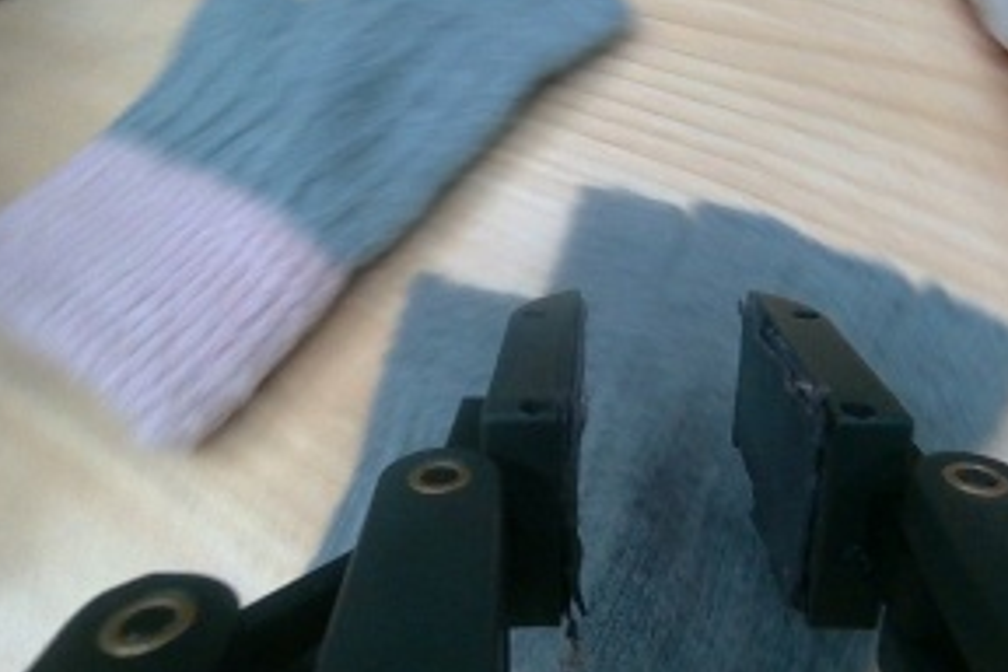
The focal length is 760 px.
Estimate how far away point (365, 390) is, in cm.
16.3
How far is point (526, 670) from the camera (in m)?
0.11
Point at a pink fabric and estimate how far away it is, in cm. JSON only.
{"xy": [148, 274], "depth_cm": 18.3}
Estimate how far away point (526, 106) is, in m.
0.20
